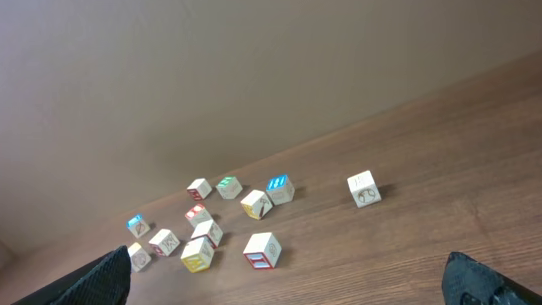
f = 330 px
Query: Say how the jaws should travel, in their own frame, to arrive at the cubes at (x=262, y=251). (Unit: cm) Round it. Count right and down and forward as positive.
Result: -3, 19, 21
